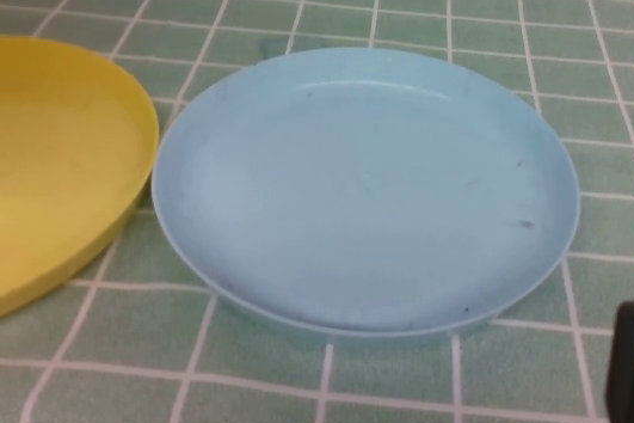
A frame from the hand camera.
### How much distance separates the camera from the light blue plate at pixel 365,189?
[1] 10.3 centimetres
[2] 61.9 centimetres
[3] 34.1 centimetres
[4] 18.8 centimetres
[3]

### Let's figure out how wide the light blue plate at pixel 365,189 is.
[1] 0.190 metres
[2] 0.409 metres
[1]

